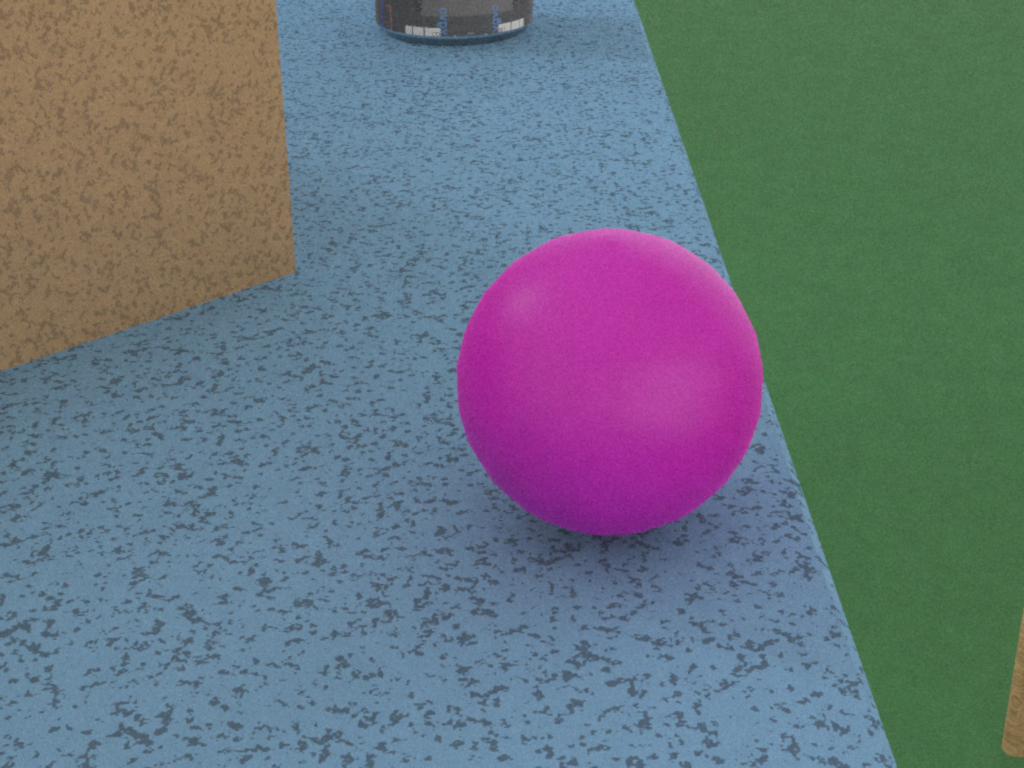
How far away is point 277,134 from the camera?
1.313 feet

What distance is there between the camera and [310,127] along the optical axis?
0.54 m

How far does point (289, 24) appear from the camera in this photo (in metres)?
0.68

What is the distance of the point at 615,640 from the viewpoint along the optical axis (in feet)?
0.88

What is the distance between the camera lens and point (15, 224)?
35.6 cm

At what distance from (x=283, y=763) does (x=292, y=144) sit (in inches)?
12.43

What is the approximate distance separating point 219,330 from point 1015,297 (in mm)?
2523

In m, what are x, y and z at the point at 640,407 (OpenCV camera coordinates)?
(0.022, 0.004, 0.264)

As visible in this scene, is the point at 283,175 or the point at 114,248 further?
the point at 283,175

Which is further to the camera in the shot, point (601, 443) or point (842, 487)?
point (842, 487)

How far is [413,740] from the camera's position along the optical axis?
0.24 meters

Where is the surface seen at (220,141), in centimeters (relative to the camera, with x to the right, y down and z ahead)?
(-7.2, -6.0, 38.8)

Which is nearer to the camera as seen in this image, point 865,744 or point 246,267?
point 865,744

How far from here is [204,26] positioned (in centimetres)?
37.5

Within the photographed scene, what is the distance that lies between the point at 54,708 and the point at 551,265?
111 millimetres

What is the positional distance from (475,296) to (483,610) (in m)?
0.14

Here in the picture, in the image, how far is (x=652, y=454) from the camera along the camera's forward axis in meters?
0.27
